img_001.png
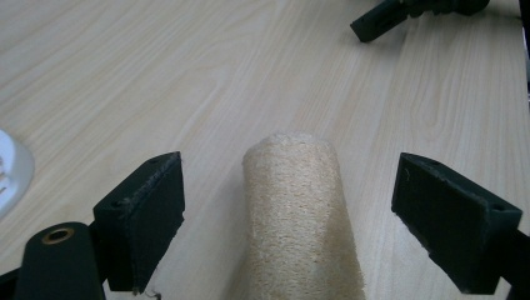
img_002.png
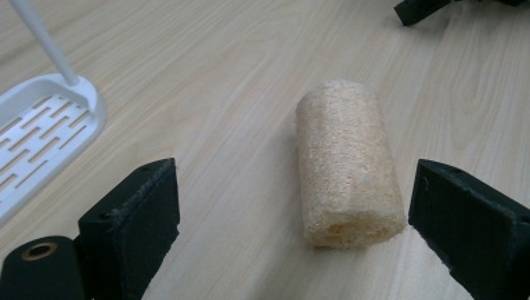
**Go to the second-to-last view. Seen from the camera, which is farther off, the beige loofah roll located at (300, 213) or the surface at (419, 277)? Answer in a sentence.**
Of the beige loofah roll located at (300, 213) and the surface at (419, 277), the one sitting further away is the surface at (419, 277).

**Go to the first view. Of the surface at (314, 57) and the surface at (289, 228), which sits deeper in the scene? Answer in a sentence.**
Looking at the surface at (314, 57) and the surface at (289, 228), the one further back is the surface at (314, 57).

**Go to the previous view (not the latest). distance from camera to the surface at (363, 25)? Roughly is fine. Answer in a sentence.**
The surface at (363, 25) has a depth from the camera of 9 in.

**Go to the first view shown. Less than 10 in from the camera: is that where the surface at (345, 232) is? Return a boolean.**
true

